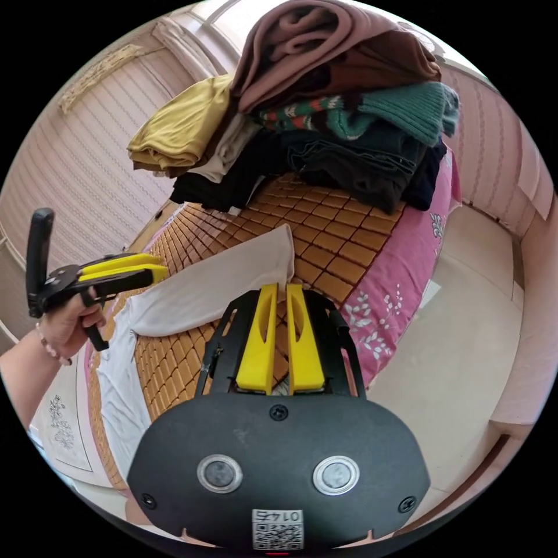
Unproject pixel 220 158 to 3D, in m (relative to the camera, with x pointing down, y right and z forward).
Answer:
(-0.299, -0.144, 0.304)

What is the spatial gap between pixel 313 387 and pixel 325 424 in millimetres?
18

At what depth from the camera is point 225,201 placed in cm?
41.0

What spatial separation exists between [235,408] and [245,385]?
0.046ft

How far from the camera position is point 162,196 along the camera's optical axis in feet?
4.39

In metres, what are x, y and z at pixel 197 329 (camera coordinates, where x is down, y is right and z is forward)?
(0.078, -0.145, 0.257)

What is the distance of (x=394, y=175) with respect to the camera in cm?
18.8

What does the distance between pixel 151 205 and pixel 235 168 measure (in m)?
1.68

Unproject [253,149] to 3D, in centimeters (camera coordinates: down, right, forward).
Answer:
(-36.1, -7.3, 34.4)

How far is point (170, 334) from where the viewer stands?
28.1 cm

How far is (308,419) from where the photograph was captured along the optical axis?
0.04 m

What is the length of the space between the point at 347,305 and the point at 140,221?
6.846 ft

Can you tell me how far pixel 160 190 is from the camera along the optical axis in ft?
4.24

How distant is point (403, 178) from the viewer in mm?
185

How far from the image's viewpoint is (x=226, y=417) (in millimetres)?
40

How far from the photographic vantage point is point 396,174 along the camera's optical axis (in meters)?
0.19
